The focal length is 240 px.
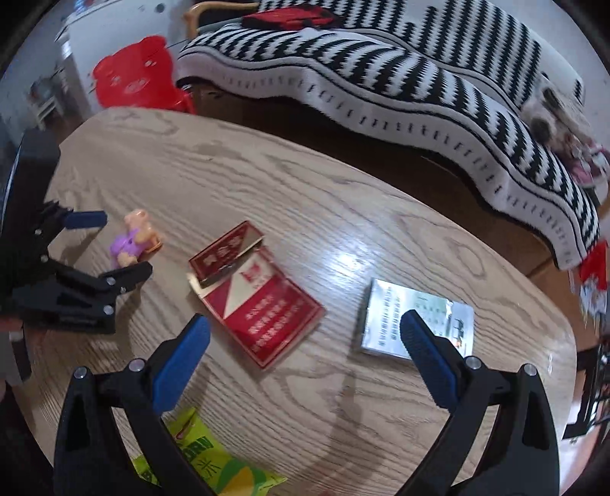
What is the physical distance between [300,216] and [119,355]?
0.207 metres

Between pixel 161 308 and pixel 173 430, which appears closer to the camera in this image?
pixel 173 430

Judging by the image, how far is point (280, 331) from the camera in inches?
5.38

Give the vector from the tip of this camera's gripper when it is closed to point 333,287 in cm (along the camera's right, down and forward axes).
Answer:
(2.0, -0.7, 5.2)

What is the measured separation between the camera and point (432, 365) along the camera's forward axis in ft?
0.245

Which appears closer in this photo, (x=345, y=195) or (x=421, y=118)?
(x=345, y=195)

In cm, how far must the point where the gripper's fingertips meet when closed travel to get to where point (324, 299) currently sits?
4.9

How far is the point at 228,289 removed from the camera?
149mm

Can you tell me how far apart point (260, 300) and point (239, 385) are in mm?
66

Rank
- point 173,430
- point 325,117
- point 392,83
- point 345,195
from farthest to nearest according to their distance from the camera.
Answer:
point 325,117 > point 392,83 > point 345,195 > point 173,430

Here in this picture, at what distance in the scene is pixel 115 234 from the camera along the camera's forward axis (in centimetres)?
18.8

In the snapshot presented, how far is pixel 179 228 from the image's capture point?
7.73 inches

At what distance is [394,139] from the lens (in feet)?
1.724

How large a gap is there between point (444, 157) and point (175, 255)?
23.75 inches

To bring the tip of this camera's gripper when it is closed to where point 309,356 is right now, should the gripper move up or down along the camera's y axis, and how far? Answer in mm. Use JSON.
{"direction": "down", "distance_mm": 39}

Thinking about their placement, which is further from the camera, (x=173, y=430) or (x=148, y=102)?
(x=148, y=102)

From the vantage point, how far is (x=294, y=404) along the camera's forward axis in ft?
0.453

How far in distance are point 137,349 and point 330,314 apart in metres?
0.161

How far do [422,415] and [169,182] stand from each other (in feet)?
1.092

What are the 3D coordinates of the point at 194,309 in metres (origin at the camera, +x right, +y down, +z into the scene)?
(-0.087, 0.046, 0.164)

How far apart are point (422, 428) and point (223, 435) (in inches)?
5.94

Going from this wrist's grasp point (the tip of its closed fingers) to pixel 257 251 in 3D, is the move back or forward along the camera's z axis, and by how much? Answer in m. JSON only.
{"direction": "forward", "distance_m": 0.034}

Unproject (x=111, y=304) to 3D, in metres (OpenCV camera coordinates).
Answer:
(-0.127, 0.035, 0.111)

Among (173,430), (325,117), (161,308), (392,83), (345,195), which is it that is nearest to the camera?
(173,430)

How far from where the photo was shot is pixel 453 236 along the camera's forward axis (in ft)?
0.704

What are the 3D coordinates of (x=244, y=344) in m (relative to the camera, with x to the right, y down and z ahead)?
(-0.038, 0.057, 0.132)

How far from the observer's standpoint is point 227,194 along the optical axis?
0.218m
